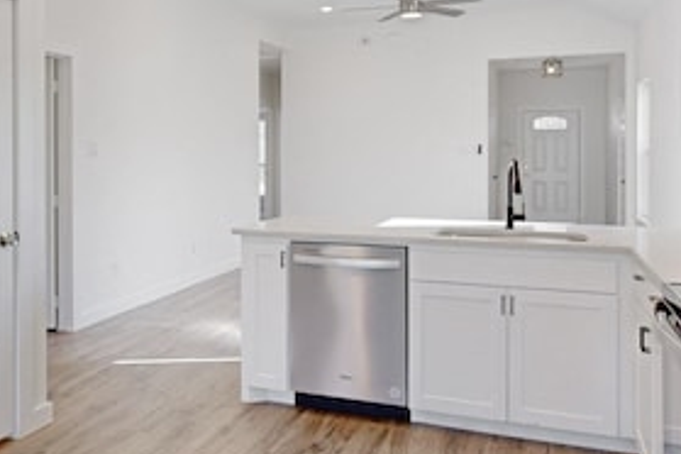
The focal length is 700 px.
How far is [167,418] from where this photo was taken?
3.56m

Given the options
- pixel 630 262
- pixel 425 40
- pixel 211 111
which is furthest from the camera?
pixel 425 40

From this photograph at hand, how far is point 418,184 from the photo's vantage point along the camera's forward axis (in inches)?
327

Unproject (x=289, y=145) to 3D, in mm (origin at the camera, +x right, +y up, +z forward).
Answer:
(-662, 1052, 8764)

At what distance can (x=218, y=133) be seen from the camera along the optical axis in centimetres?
702

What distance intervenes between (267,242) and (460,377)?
1.12 m

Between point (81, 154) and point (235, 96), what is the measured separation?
264 cm

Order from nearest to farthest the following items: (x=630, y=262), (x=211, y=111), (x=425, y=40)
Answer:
(x=630, y=262), (x=211, y=111), (x=425, y=40)

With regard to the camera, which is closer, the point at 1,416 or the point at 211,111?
the point at 1,416

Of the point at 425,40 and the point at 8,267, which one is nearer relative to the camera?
the point at 8,267

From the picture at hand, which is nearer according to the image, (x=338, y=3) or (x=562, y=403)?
(x=562, y=403)

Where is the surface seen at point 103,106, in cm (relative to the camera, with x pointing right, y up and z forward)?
(-181, 93, 517)

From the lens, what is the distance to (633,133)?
7751mm

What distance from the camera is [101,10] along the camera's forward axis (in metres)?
5.04

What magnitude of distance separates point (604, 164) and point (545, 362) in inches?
224

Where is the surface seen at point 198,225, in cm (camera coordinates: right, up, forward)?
(-138, 3, 675)

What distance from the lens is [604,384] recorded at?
315 cm

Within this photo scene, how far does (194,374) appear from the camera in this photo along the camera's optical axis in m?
4.22

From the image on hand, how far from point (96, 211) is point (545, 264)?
339 cm

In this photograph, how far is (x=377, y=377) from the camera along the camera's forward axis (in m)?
3.50

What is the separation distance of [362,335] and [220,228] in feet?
13.0

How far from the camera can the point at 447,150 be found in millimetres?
8147

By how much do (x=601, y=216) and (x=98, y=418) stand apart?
654 centimetres
